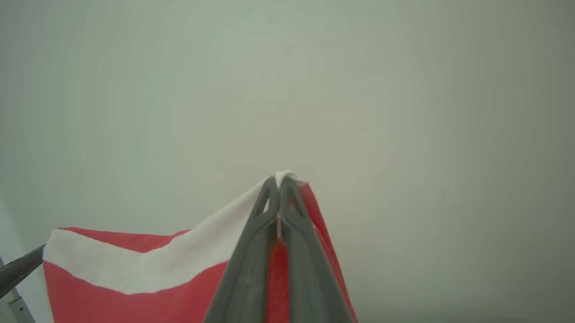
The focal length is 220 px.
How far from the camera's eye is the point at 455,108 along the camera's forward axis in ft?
1.239

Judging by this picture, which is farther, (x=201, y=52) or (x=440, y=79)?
(x=201, y=52)

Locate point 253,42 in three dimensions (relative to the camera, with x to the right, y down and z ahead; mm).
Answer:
(-70, -264, 420)

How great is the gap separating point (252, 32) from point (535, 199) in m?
0.621

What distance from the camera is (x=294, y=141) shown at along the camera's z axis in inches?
17.76

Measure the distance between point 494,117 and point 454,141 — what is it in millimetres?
73

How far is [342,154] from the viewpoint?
1.433 feet

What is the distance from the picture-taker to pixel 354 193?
448 mm

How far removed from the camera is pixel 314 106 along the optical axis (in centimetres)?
42.7

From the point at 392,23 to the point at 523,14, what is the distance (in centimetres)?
20.4

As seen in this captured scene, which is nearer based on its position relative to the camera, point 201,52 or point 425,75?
point 425,75

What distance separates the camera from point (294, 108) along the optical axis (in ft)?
1.428

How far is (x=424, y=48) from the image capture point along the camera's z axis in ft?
1.201

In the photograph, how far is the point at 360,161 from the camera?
0.431m

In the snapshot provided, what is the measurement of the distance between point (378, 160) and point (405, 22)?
241 millimetres

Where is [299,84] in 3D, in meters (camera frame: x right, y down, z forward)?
(0.019, -0.182, 0.422)

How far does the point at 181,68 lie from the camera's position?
0.459 metres

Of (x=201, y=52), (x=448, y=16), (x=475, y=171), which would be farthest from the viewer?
(x=201, y=52)

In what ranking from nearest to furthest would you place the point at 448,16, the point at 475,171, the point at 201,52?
the point at 448,16 → the point at 475,171 → the point at 201,52

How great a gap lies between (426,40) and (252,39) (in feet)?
1.025

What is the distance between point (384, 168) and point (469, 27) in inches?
10.50

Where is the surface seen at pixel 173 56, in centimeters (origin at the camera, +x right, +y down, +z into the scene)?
(-24.5, -25.9, 45.5)
